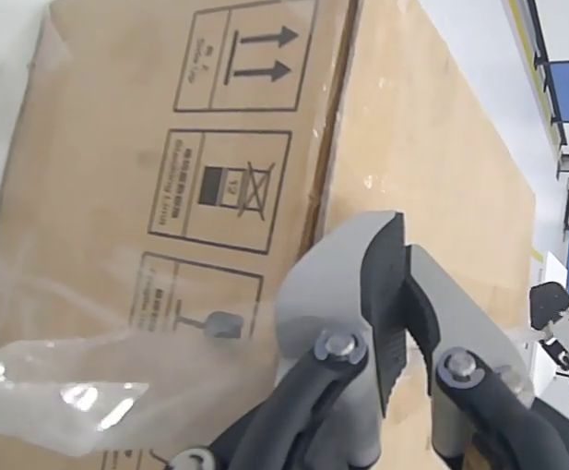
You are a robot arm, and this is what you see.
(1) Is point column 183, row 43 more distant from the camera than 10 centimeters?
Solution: Yes
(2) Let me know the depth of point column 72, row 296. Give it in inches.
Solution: It's roughly 6.6 inches from the lens.
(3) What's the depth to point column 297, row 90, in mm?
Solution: The depth is 119 millimeters.
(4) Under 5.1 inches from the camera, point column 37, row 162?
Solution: No
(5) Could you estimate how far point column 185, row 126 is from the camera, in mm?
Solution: Estimated at 144 millimeters.
